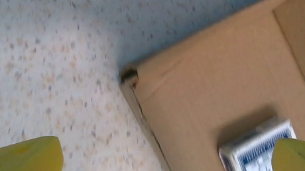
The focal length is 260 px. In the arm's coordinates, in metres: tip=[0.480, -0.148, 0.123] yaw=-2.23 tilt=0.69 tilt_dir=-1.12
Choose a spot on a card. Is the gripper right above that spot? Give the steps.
Card: at (259, 169)
Spot straight below the gripper: (117, 119)
Offset right in the picture ≈ 0.110 m
Offset up in the picture ≈ -0.040 m
Picture right, in the arm's axes = (cos(yaw), sin(yaw)) = (cos(-2.23), sin(-2.23)) = (-0.612, -0.790)
Picture up, in the arm's axes = (-sin(yaw), cos(yaw)) = (0.790, -0.612)
Move = offset right × picture right + offset up × picture up = 0.110 × (-0.612, -0.790) + (-0.040) × (0.790, -0.612) = (-0.099, -0.062) m
Goal = tip + move = (0.480, -0.148) + (-0.099, -0.062) = (0.381, -0.210) m
Length of the move = √((-0.099)² + (-0.062)²) = 0.117 m
Lined up (within 0.02 m)? 0.117 ≥ 0.02, so no
